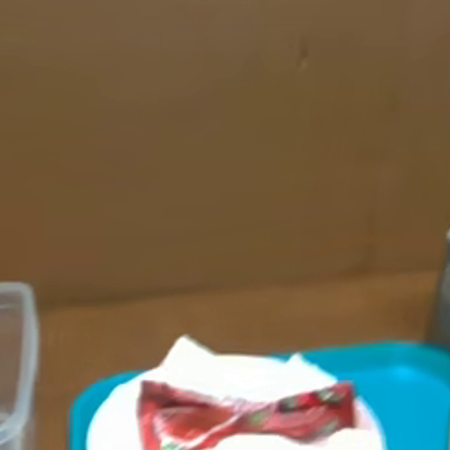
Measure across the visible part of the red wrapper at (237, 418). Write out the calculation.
True size: about 13.5 cm
Endpoints: (138, 418), (355, 420)
Apparent size = sqrt((355 - 138)^2 + (420 - 418)^2) = 217 px
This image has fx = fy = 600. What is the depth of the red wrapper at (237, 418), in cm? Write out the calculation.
Depth = focal length * true size / apparent size = 600 * 13.5 / 217 = 37.3 cm
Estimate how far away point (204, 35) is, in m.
0.54
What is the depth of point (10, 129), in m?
0.56
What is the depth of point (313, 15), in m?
0.55
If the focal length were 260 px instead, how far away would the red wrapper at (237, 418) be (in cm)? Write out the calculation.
Depth = focal length * true size / apparent size = 260 * 13.5 / 217 = 16.2 cm
